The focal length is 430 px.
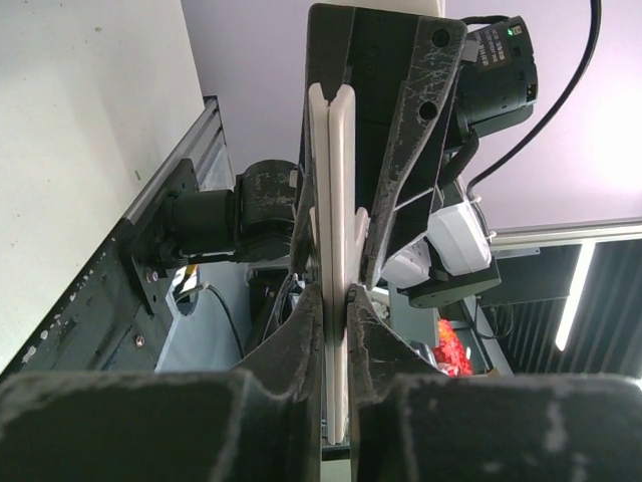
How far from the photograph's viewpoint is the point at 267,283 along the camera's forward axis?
0.799 metres

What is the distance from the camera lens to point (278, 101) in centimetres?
68.5

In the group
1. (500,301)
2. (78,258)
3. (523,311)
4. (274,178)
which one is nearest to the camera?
(78,258)

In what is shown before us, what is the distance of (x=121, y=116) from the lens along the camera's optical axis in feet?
1.207

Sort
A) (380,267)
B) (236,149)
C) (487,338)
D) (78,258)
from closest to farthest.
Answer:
(380,267) < (78,258) < (236,149) < (487,338)

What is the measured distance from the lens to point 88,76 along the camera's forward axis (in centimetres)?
32.2

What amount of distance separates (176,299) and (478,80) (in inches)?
13.33

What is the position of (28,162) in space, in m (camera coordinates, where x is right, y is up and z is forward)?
(-0.166, 0.045, 0.251)

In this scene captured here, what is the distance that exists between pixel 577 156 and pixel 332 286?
782 mm

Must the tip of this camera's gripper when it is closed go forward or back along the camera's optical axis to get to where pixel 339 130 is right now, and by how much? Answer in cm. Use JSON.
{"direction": "back", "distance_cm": 5.4}

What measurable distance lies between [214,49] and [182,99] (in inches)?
6.31

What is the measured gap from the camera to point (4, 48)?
0.787ft

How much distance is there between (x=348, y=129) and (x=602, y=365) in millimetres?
4058

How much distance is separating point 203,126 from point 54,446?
1.992 feet

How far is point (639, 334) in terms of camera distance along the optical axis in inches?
113.05

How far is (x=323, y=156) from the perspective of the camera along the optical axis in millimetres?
98

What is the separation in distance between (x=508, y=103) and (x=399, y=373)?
241 mm

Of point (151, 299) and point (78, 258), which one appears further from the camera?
point (151, 299)

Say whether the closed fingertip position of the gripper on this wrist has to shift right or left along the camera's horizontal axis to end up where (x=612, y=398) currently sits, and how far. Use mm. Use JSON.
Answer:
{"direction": "right", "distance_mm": 17}

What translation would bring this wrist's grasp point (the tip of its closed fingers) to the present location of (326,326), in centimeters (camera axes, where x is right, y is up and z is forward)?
(-0.4, -0.6, -2.4)

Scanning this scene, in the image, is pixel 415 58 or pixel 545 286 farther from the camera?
pixel 545 286

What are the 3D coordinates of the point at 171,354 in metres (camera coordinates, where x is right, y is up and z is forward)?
(-0.142, -0.108, 0.415)

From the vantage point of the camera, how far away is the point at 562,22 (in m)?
0.622

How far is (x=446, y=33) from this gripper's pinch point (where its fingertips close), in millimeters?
123

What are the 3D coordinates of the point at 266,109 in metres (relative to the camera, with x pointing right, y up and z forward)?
(-0.086, 0.209, 0.692)

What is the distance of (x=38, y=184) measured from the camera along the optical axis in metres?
0.258

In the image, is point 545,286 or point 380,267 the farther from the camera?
point 545,286
